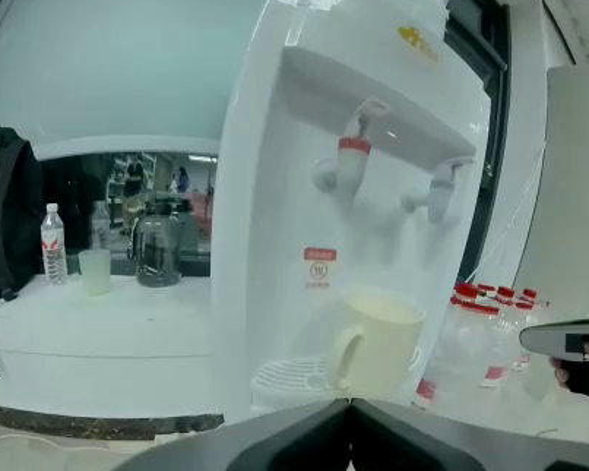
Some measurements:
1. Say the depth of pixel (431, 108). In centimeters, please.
around 19 cm
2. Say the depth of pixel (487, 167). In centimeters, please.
around 100 cm
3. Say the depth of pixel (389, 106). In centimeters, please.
around 18 cm
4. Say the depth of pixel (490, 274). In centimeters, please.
around 94 cm
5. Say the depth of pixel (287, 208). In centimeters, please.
around 20 cm
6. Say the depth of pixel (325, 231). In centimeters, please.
around 22 cm
